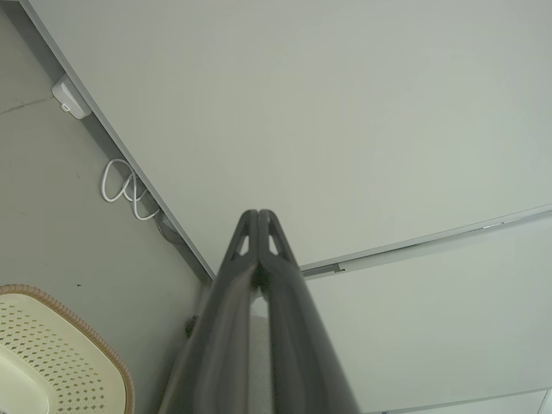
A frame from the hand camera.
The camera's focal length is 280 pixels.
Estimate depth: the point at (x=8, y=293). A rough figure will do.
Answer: 32cm
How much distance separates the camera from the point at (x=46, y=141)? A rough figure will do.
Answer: 58cm
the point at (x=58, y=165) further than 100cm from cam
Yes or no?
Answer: no
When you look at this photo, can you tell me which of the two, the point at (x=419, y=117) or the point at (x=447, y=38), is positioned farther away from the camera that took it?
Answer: the point at (x=419, y=117)
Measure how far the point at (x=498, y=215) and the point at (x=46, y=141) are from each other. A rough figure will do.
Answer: 117cm
